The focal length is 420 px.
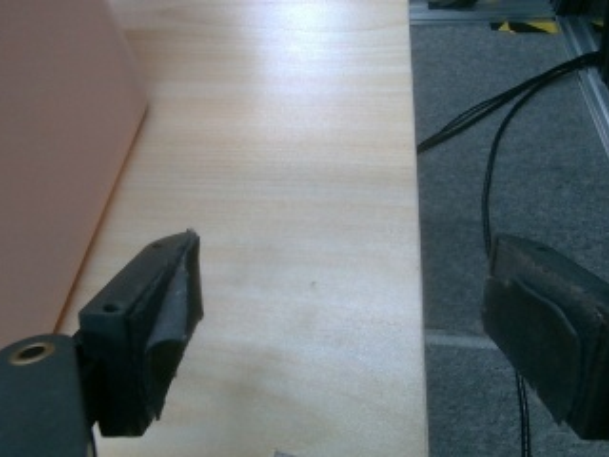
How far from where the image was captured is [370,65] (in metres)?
0.182

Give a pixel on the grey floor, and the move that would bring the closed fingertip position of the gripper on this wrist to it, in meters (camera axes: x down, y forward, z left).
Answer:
(547, 172), offset (-0.123, 0.741, -0.495)

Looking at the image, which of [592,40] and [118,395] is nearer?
[118,395]

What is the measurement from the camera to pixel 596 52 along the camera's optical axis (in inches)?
37.93

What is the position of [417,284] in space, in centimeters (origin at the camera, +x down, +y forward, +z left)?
(1.8, 13.0, -3.6)

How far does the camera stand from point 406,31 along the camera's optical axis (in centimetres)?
19.2

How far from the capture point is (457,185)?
2.820 feet

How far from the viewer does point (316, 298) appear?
13.0 cm

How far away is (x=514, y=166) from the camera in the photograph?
868 millimetres

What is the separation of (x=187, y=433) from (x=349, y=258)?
7.0cm

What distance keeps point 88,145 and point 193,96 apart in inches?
2.28

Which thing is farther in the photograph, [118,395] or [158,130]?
[158,130]

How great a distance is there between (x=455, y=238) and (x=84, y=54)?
2.505 ft

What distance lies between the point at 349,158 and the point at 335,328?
0.065 meters

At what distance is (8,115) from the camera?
10.6 cm

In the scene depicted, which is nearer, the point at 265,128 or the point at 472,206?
the point at 265,128

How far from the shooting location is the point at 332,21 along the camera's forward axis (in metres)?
0.199

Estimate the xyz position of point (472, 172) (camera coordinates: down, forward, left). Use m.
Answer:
(-0.118, 0.871, -0.356)
